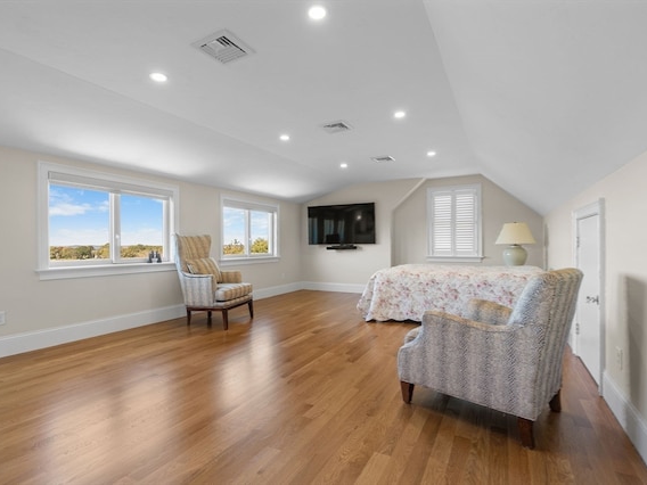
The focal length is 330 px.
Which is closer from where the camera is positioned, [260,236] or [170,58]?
[170,58]

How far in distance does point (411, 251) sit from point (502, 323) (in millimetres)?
5022

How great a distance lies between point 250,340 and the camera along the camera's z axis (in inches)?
151

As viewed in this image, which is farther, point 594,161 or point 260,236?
point 260,236

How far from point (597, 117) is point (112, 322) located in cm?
508

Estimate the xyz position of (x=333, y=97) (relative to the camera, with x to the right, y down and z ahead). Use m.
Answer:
(0.08, -1.36, 3.11)

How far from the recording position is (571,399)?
7.92 ft

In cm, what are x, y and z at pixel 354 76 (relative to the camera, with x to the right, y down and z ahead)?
(25, -135, 272)

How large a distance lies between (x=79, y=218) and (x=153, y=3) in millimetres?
3216

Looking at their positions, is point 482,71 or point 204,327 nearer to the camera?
point 482,71

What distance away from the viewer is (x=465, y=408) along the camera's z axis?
229 centimetres

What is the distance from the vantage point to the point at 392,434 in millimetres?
1949

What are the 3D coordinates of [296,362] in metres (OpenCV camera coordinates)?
(-0.26, 1.13, 3.12)

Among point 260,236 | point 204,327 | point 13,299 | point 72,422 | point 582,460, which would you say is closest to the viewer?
point 582,460

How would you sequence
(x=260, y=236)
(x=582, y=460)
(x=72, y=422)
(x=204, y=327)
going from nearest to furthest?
1. (x=582, y=460)
2. (x=72, y=422)
3. (x=204, y=327)
4. (x=260, y=236)

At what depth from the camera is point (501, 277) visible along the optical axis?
4.20 metres

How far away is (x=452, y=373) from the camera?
2.05 metres

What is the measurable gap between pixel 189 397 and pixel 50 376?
1.40 metres

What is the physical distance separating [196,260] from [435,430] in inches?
156

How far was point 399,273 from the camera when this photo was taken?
15.8 feet

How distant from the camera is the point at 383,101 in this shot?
3227mm

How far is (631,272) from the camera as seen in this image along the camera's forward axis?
1950 millimetres

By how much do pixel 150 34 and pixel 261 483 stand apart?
8.56ft
